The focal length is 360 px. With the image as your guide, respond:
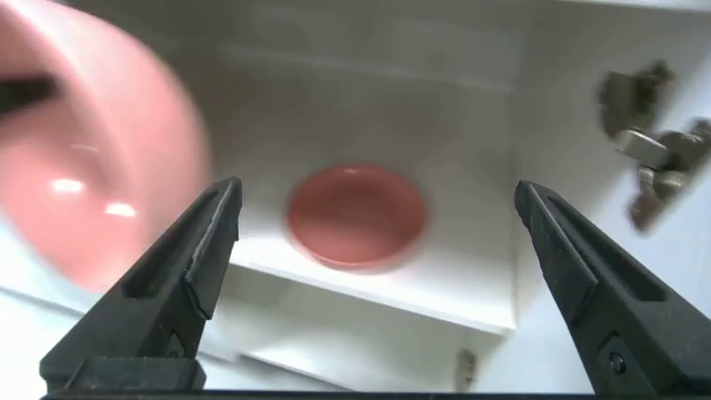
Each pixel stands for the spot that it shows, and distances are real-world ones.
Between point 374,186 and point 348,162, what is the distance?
0.212 ft

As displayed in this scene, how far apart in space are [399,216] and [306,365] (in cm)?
29.2

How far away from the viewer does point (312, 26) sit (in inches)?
26.58

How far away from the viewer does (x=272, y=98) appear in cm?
64.2

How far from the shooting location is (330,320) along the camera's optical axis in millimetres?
603

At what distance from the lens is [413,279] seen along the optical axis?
0.376 metres

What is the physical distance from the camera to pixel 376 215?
44.0cm

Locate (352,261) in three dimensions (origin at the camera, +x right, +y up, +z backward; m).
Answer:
(0.000, -0.066, -0.386)

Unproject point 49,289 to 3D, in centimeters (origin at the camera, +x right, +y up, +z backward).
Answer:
(-51.4, -15.2, -60.6)

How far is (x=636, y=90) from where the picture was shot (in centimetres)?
21.5

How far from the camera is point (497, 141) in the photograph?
0.554 metres

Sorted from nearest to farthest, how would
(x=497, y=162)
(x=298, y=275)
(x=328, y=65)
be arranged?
(x=298, y=275) < (x=497, y=162) < (x=328, y=65)

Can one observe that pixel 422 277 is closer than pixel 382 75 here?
Yes

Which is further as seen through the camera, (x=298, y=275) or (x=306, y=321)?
(x=306, y=321)

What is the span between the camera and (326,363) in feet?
1.818

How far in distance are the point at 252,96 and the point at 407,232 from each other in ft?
1.323

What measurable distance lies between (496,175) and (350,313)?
0.324 metres

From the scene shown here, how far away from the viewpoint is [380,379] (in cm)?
53.6

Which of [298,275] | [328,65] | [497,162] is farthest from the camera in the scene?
[328,65]

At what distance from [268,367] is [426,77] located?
610 mm

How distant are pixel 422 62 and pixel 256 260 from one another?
47.5 cm

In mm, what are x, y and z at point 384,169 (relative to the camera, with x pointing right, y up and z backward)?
(44, 42, -498)

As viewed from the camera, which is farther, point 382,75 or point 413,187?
point 382,75
